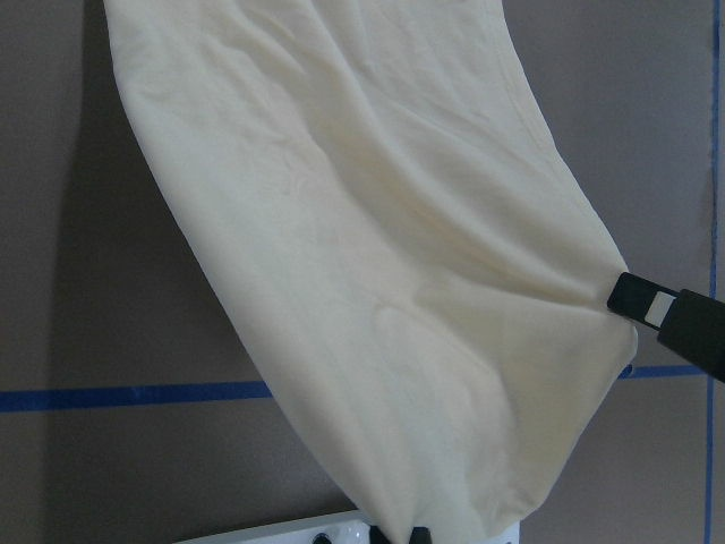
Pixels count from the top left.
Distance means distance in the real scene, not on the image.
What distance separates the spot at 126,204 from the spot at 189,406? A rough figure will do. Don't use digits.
Eleven centimetres.
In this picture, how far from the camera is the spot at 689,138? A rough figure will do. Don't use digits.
Fifty-one centimetres.
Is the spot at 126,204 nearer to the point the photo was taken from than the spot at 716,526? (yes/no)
Yes.
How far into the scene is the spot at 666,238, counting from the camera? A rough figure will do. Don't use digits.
Forty-nine centimetres.
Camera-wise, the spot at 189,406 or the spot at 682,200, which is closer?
The spot at 189,406.
